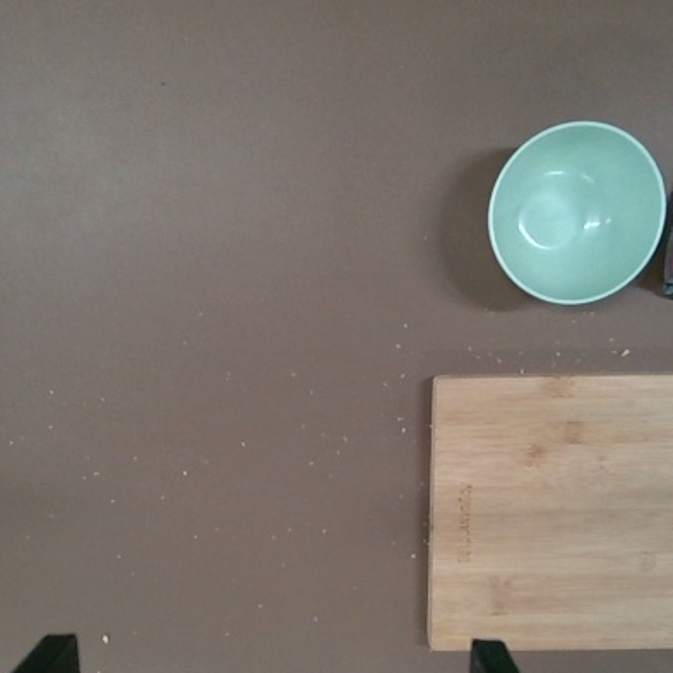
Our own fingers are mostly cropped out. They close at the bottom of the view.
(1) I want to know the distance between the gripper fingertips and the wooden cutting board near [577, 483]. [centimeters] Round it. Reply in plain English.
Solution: The wooden cutting board near [577, 483] is located 42 centimeters from the end effector's fingertips.
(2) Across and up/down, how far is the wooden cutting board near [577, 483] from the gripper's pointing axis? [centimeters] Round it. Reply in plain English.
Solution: To line the gripper up with the wooden cutting board near [577, 483] in its own frame, it should move 22 centimeters right and 4 centimeters down.
